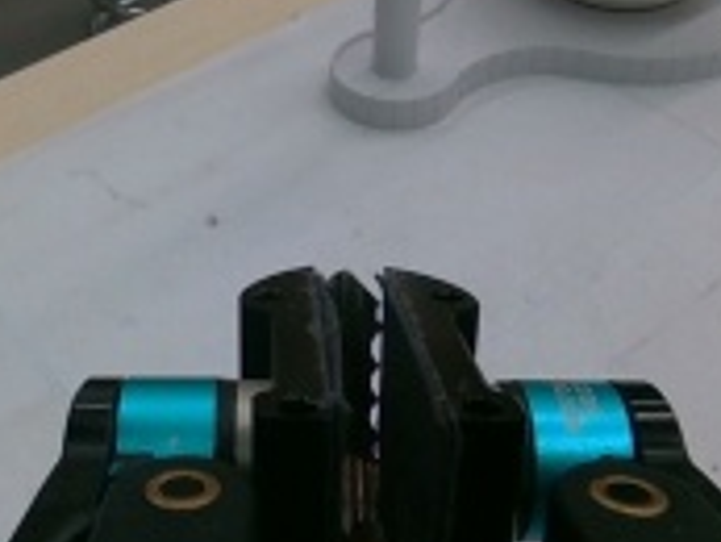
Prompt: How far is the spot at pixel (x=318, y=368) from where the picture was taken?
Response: 89 millimetres

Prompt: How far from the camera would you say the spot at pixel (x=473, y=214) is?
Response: 372 millimetres

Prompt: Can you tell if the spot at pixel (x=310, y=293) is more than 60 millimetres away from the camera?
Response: yep

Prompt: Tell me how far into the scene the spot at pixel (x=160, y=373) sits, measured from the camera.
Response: 315 millimetres

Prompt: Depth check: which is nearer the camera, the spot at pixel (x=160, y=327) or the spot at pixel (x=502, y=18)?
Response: the spot at pixel (x=160, y=327)

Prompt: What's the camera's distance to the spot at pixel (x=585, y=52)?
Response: 426 millimetres

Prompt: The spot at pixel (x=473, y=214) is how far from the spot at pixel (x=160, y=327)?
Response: 133 millimetres

